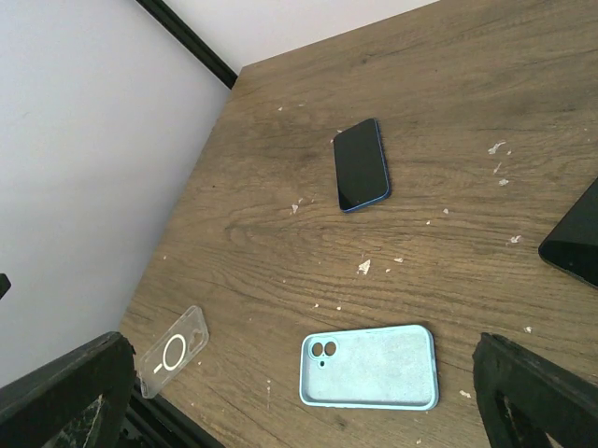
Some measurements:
The light blue case located at column 380, row 368 is roughly 76mm across.
From the viewpoint of this photo, the light blue case located at column 380, row 368 is 368mm away.
The camera's distance to the black phone located at column 570, row 249 comes out to 309mm.
